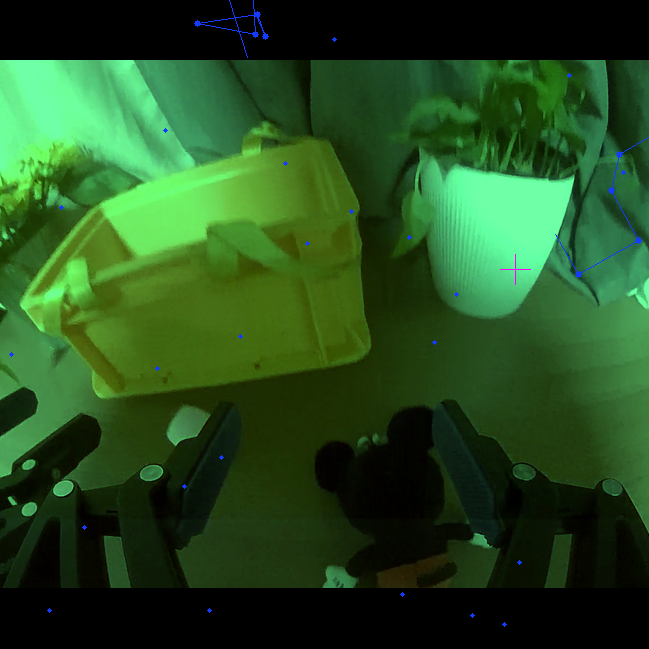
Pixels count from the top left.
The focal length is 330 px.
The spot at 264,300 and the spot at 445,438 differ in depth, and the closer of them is the spot at 445,438.
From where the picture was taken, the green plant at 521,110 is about 17.3 cm away.
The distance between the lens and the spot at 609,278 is 26.1 cm.
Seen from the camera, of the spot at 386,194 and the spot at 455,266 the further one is the spot at 386,194.
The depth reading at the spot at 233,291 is 22.0 cm.
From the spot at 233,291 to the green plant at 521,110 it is 24.7 cm.
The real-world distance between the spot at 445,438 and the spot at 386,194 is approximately 33.4 cm.
